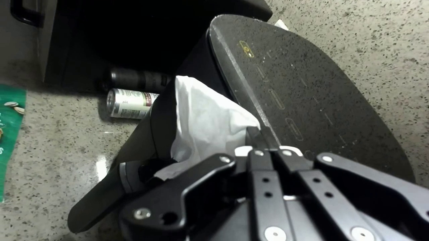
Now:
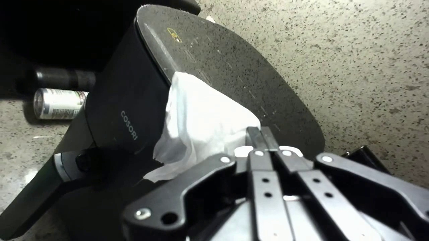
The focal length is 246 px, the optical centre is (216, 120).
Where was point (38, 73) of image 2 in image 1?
[112, 73]
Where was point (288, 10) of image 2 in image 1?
[378, 16]
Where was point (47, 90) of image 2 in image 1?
[119, 91]
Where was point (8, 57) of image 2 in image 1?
[89, 60]
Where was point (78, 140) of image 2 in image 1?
[142, 146]
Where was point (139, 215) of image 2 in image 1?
on the gripper
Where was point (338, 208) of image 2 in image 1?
on the gripper
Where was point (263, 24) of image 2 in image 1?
[344, 31]
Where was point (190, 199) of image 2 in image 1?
on the gripper
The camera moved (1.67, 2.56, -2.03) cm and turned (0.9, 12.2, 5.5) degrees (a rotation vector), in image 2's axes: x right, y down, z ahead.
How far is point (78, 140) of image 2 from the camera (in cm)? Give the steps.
Match in image 1: (142, 146)
Lens distortion: small
Corrected for the turn = (142, 146) rotated by (-0.9, -12.2, -5.5) degrees = (83, 163)
Parallax in y = 163 - 140 = 23 px
Pixels from centre = 163 - 120 = 43 px
Depth = (focal length * move down - pixels from centre * move ahead) / parallax = (246 * 2.56 - 43 * (-2.03)) / 23 = (629.76 - (-87.29)) / 23 = 717.05 / 23 = 31.2 cm
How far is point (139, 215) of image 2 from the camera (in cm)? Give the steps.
Match in image 1: it moves with the camera, so can't triangulate
Estimated depth ~ 8.2 cm
